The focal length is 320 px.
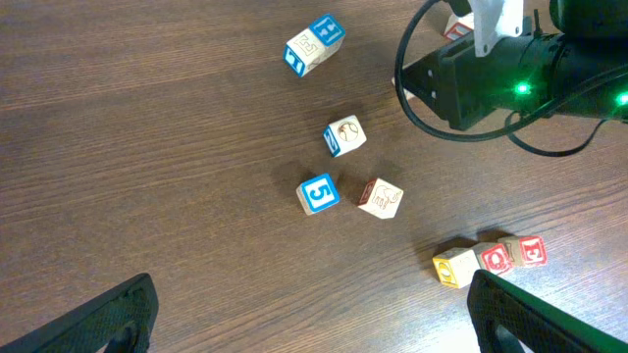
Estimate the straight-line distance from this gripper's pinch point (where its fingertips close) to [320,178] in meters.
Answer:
0.212

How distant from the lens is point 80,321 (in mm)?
65

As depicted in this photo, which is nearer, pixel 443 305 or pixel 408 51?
pixel 443 305

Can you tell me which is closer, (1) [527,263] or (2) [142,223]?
(2) [142,223]

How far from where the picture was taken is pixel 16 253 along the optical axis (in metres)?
0.273

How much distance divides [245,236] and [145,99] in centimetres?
17.1

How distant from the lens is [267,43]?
35.7 centimetres

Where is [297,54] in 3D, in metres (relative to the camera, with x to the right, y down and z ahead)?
(-0.018, -0.126, 0.328)

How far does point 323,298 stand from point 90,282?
0.693 ft

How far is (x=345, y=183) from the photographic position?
13.51 inches

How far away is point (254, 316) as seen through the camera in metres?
0.300

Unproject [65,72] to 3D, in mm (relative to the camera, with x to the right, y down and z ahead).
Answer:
(-245, -103, 309)

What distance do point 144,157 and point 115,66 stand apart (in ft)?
0.330

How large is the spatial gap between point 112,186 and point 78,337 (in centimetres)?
27.5

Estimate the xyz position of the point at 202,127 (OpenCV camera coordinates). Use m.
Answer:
(-0.115, -0.050, 0.325)

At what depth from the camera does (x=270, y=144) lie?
1.100 ft

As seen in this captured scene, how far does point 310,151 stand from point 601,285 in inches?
15.31

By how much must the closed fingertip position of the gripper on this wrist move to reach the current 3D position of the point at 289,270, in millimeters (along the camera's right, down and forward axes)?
(-24, 58, 219)

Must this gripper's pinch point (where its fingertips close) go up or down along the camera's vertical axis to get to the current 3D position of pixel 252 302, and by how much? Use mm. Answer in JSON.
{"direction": "down", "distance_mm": 85}

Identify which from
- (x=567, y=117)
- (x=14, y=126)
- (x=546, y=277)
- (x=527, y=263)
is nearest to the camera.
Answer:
(x=14, y=126)

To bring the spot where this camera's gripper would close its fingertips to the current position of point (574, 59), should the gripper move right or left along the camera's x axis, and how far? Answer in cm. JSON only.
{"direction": "right", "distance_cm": 16.6}

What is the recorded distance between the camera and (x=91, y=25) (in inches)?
12.68

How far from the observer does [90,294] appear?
0.910 feet

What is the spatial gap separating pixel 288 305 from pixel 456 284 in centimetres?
16.7

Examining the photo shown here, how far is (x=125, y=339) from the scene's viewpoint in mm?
82

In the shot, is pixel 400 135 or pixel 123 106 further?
pixel 400 135

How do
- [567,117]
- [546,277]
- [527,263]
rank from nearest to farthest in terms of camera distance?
[527,263] < [546,277] < [567,117]
